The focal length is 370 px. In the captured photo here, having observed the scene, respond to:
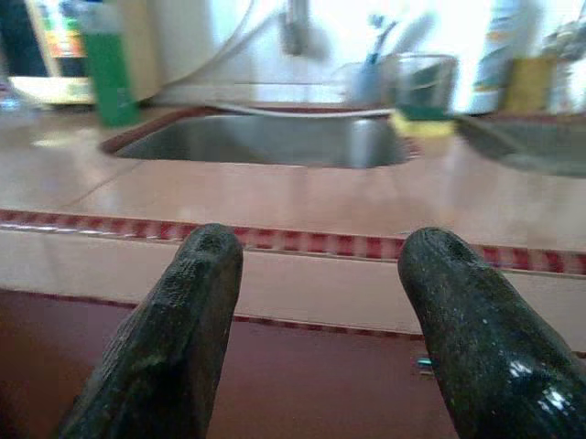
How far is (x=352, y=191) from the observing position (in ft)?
1.102

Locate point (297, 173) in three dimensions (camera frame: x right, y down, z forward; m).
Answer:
(-0.001, -0.044, 0.380)

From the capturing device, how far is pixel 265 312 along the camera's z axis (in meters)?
0.286

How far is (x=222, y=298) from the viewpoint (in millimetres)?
84

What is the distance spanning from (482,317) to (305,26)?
74.3 cm

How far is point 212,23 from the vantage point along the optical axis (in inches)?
28.50

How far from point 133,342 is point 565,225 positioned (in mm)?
311

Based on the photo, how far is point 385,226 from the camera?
27.6 cm

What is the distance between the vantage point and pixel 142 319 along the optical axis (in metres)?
0.064

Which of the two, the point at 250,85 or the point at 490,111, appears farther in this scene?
the point at 250,85

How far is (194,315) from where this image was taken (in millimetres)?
66

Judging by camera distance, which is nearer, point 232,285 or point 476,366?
point 476,366

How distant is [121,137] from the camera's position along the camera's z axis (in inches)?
21.04

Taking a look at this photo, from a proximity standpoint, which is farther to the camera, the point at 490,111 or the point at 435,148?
the point at 490,111

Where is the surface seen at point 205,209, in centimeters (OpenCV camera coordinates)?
(-7.6, -0.5, 30.4)

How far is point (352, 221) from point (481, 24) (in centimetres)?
49.3

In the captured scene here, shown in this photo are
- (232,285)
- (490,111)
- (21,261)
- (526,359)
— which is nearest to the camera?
(526,359)

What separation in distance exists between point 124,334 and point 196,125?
0.688 metres

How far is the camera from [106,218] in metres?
0.292

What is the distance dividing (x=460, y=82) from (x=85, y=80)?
641mm

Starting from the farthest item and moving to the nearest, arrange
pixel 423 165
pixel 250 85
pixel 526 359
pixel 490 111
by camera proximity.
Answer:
1. pixel 250 85
2. pixel 490 111
3. pixel 423 165
4. pixel 526 359

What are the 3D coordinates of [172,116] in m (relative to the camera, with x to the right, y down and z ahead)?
(-0.227, -0.181, 0.670)

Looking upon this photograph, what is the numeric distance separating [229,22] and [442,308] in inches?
30.43
